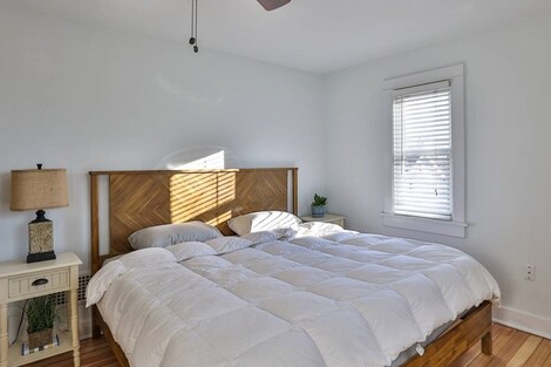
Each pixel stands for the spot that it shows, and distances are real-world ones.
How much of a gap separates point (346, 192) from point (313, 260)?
6.58 ft

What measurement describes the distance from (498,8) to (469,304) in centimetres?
220

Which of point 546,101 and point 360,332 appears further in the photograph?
point 546,101

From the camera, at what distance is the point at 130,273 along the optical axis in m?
2.32

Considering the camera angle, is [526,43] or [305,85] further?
[305,85]

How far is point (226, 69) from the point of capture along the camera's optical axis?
3.73 m

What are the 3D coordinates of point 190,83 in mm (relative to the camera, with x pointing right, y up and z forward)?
(-828, 994, 3497)

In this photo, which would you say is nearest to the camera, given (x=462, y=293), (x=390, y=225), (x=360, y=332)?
(x=360, y=332)

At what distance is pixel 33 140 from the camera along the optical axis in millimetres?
2792

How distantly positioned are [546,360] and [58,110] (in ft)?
13.3

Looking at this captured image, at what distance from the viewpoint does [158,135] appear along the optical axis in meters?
3.32

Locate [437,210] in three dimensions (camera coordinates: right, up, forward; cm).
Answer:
(161, -27, 329)

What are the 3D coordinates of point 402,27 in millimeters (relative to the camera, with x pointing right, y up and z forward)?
(1126, 1379, 2890)

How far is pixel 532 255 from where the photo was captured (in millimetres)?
2661

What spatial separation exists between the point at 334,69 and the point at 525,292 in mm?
3133

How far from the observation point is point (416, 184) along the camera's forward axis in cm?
347

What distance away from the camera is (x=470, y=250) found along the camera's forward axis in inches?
120

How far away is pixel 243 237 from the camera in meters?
3.04

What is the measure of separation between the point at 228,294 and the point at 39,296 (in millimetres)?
1473

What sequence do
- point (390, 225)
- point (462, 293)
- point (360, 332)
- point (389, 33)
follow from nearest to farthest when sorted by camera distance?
point (360, 332), point (462, 293), point (389, 33), point (390, 225)

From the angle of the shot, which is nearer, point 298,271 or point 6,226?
point 298,271

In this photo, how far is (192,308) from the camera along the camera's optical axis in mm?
1729

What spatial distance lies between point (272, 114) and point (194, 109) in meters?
0.97
